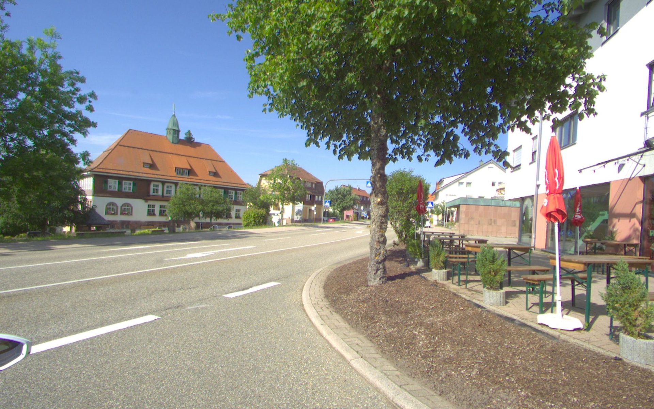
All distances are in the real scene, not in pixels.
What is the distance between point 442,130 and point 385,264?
3.55 metres

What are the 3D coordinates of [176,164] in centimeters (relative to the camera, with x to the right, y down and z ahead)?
(-2813, -832, 6224)

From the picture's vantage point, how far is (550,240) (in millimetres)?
15113

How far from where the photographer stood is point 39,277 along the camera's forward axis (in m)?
7.45

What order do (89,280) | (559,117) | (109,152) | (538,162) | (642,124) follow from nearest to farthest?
(559,117)
(89,280)
(642,124)
(538,162)
(109,152)

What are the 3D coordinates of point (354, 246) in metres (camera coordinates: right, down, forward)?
(1.39, 1.75, 17.11)

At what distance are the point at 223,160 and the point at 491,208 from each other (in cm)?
5582

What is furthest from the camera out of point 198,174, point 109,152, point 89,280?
point 198,174

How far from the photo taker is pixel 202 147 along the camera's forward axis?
231 ft

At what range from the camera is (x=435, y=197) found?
253ft

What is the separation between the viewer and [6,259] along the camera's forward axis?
959 cm

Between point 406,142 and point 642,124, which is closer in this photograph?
point 406,142

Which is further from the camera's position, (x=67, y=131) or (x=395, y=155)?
(x=67, y=131)

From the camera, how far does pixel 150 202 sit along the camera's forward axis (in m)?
58.1

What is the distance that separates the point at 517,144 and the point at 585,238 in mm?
10511

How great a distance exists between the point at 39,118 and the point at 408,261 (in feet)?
49.4

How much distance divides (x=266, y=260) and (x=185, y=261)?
2.44 m

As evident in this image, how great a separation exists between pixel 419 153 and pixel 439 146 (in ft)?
1.62

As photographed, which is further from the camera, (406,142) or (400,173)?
(400,173)

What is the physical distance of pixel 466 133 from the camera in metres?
7.57

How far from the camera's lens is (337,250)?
14.7m

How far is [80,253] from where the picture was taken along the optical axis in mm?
11130

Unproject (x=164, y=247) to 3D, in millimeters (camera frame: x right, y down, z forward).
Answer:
(-6559, 1432, 13469)
